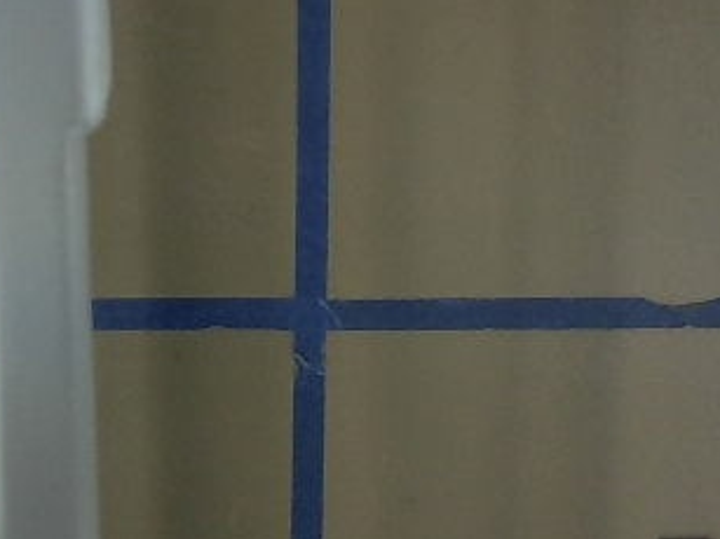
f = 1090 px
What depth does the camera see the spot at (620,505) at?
Its depth is about 0.363 m.
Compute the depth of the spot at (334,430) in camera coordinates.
Close to 0.345 m.
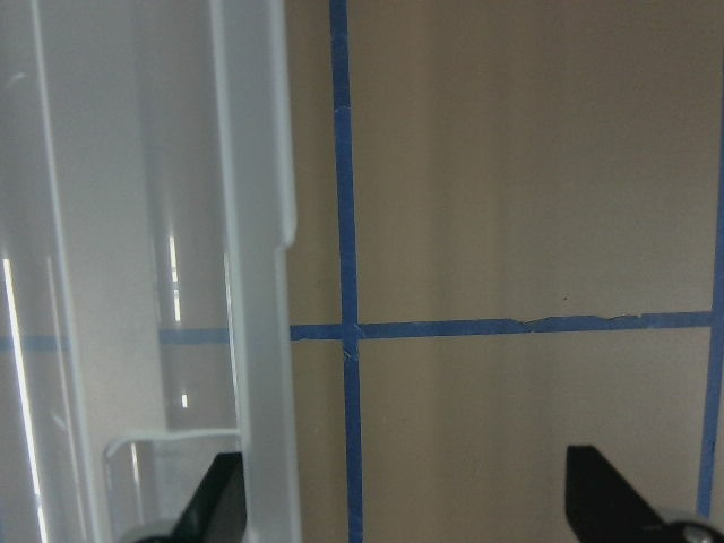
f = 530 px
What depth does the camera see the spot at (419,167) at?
Its depth is about 0.318 m.
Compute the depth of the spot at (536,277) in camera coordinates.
Close to 0.331 m.
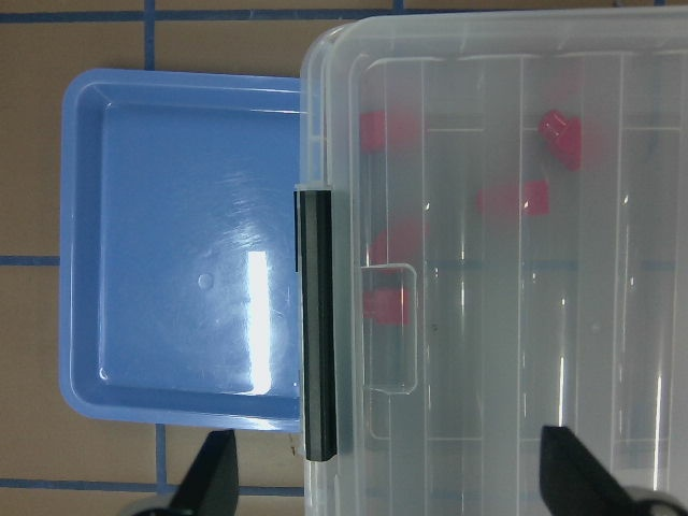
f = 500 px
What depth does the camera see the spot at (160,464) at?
Its depth is about 0.510 m.
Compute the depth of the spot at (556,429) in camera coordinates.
Close to 0.139 m.
